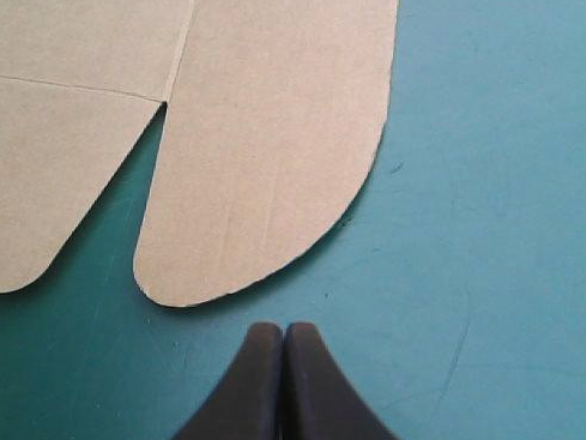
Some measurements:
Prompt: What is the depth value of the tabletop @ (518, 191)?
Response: About 24.7 cm

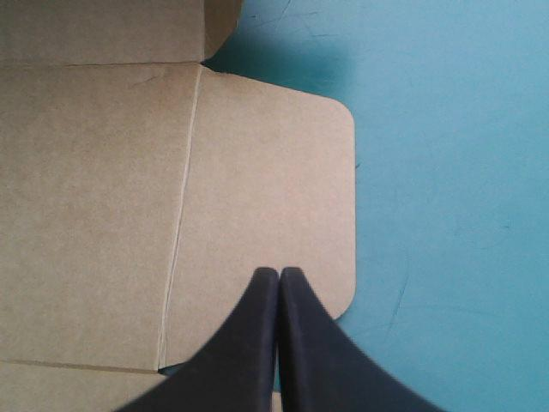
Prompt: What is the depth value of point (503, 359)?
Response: About 20.8 cm

